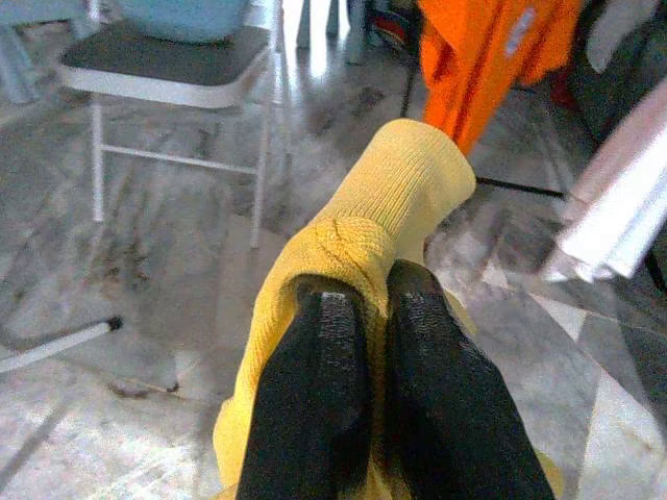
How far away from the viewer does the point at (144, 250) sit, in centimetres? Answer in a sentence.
It's 96.6 cm away.
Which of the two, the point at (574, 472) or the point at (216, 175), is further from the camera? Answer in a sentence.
The point at (216, 175), it's more distant.
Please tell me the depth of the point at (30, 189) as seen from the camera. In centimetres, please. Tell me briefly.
Approximately 106.5 cm.
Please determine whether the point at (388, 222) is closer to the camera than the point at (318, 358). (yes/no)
No
